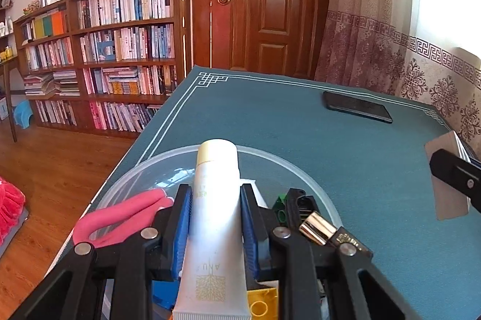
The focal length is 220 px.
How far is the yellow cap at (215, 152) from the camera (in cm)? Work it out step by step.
Physical size: about 2.2 cm
Endpoints: (198, 151), (237, 154)
Size in the image = sqrt((237 - 198)^2 + (154 - 151)^2) = 39 px
Distance from the camera = focal length * physical size / size in the image = 220 * 2.2 / 39 = 12.4 cm
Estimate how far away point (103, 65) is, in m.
1.32
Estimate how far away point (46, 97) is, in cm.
145.5
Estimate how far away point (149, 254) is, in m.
0.07
